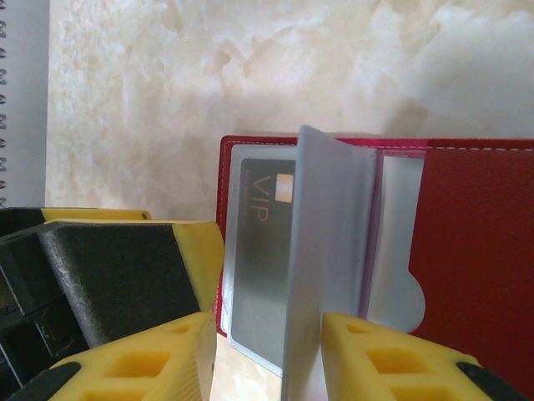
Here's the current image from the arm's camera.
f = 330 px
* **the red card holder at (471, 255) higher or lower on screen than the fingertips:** Higher.
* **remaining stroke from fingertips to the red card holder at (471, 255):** 0.8 cm.
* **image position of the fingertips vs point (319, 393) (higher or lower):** Higher.
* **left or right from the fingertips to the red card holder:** Right.
